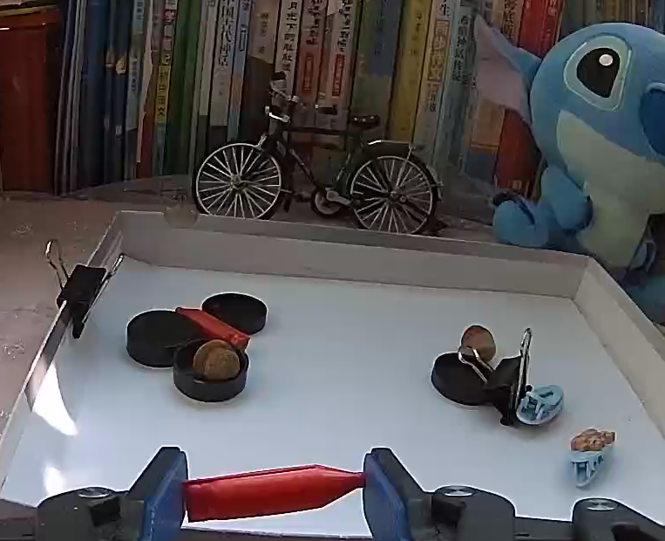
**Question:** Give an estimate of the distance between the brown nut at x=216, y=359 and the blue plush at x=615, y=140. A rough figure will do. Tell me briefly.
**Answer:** I'd say 28 cm.

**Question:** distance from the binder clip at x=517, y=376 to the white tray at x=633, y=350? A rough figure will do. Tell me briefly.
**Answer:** Roughly 10 cm in a straight line.

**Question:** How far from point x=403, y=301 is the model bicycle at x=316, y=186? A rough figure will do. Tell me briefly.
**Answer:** It's about 13 cm.

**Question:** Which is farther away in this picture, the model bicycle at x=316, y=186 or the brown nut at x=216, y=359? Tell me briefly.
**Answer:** The model bicycle, I'd say.

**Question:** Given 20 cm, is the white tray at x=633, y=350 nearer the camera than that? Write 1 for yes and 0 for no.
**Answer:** 0

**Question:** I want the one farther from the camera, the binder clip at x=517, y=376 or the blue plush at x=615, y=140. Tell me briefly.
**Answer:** The blue plush is further.

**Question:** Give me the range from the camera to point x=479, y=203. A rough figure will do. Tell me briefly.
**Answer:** Somewhere near 50 cm.

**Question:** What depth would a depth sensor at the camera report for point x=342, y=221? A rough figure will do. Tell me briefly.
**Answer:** The depth is 47 cm.

